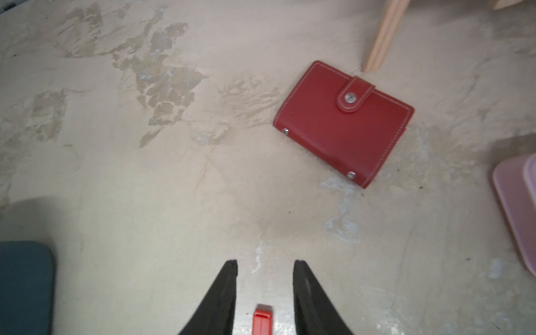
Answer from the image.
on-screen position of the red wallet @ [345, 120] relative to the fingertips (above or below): Above
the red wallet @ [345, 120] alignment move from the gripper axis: Right 74mm, up 45mm
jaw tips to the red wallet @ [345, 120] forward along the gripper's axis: 113mm
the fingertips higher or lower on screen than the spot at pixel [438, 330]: Higher
